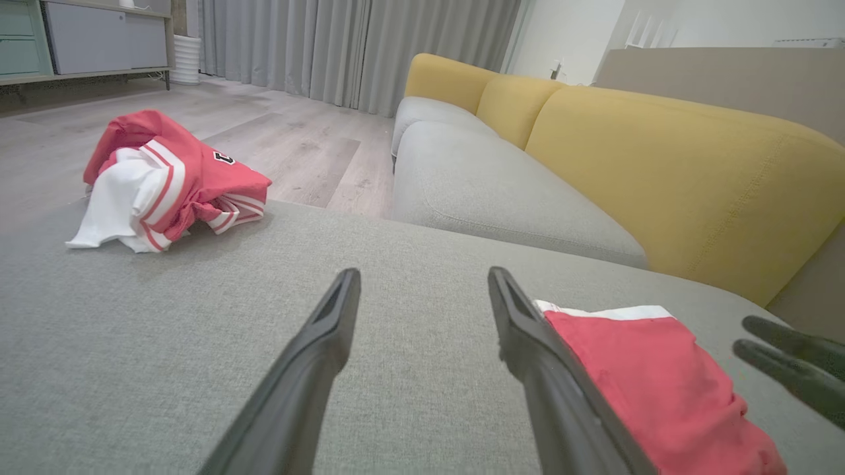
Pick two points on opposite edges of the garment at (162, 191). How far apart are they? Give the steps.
Physical size ≈ 20.2 cm
Opposite edges: (84, 172), (261, 216)
Apparent size = √((261 − 84)² + (216 − 172)²) = 182 px
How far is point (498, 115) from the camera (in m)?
2.104
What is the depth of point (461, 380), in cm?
23.6
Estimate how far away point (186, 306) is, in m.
0.238
